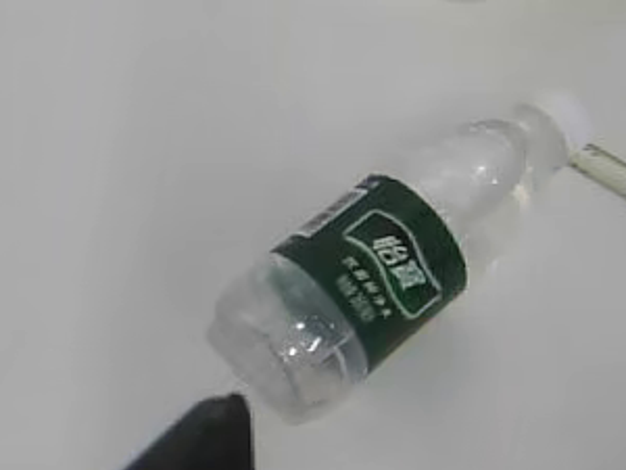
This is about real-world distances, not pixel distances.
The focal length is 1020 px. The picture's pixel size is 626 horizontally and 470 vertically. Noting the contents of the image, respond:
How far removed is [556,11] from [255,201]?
0.639 ft

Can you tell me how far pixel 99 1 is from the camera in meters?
0.565

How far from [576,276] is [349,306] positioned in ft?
0.372

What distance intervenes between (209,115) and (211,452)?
0.407 m

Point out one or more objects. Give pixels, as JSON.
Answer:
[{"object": "water bottle", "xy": [387, 268]}]

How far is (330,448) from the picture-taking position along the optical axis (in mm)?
386

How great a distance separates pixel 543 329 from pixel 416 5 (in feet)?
0.694

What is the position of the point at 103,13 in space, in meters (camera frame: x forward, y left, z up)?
(0.557, 0.109, 0.117)

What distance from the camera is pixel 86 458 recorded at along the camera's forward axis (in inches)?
15.57

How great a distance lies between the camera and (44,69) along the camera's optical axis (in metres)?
0.534

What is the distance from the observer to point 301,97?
504mm

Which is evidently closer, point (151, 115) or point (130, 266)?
point (130, 266)

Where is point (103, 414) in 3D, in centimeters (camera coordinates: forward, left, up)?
(40.6, 7.8, -6.7)

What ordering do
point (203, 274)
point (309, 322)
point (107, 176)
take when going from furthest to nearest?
point (107, 176), point (203, 274), point (309, 322)

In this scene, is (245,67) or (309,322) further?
(245,67)

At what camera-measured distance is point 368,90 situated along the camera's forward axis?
0.502 metres

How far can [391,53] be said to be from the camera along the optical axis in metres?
0.518

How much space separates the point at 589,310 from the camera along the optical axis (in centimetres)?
41.0
